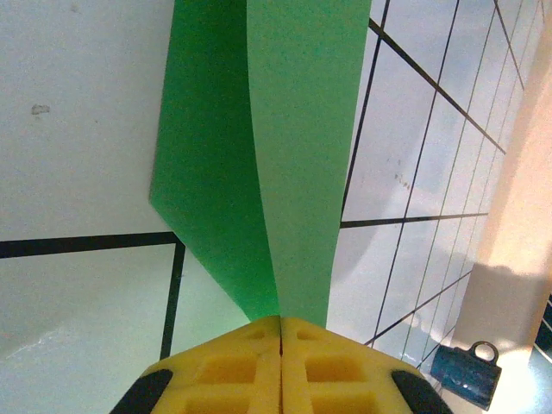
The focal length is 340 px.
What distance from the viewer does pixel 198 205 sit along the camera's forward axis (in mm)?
105

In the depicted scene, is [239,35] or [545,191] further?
[545,191]

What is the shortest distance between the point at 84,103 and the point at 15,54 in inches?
0.59

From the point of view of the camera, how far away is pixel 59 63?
0.241 feet

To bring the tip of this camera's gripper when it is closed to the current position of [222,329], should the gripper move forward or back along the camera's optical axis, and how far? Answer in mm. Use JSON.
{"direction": "forward", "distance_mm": 42}

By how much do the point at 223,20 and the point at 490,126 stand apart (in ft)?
1.404

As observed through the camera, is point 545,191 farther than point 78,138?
Yes

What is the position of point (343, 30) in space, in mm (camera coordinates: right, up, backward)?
(30, 76, -145)

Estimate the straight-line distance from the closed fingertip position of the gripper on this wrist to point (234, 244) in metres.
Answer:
0.032

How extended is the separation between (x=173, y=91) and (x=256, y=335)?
0.221 feet

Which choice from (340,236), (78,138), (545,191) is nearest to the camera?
(78,138)

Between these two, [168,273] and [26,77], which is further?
[168,273]

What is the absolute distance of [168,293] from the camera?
0.111 meters

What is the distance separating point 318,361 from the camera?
0.070m

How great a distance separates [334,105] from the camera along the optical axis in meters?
0.152

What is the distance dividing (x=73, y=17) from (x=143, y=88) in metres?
0.021

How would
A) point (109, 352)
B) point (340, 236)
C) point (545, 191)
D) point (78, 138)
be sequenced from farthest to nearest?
1. point (545, 191)
2. point (340, 236)
3. point (109, 352)
4. point (78, 138)

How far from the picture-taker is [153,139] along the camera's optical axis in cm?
9.4

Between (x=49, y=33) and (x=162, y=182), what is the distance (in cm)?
4.3

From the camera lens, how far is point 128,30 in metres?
0.082

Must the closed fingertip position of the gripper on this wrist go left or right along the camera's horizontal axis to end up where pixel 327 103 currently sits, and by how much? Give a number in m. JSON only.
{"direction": "right", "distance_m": 0.021}

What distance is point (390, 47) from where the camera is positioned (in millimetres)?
181

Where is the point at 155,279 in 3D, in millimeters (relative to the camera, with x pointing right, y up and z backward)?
(-37, -22, -106)

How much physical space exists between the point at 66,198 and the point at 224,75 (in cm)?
5.6

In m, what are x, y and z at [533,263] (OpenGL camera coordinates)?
(0.448, -0.094, -0.585)

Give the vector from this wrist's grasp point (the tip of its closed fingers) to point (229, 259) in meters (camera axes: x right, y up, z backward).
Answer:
(-0.016, 0.018, -0.019)

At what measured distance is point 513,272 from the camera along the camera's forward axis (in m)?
0.602
